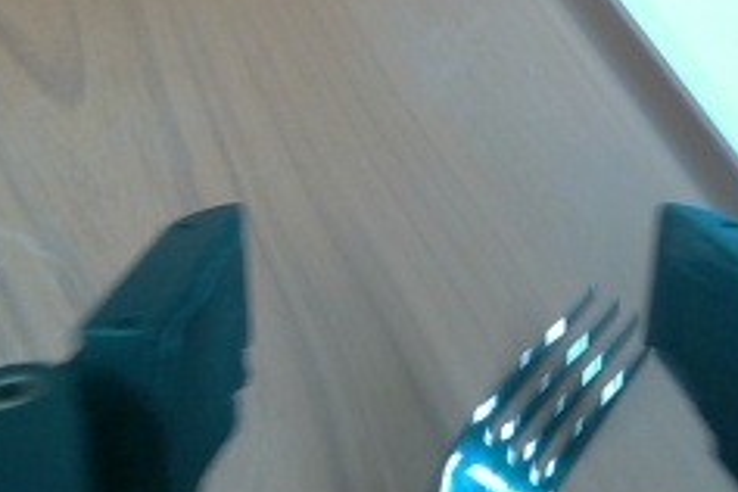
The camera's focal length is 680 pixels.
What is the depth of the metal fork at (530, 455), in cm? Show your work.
Physical size ≈ 2.6 cm
Edge pixels: (471, 417), (565, 478)
Size in pixels = √((565 - 471)² + (478 - 417)²) = 112 px
Distance = focal length × physical size / size in pixels = 680 × 2.6 / 112 = 15.8 cm
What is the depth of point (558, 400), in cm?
16.4
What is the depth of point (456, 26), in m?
0.201
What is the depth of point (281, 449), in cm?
15.8
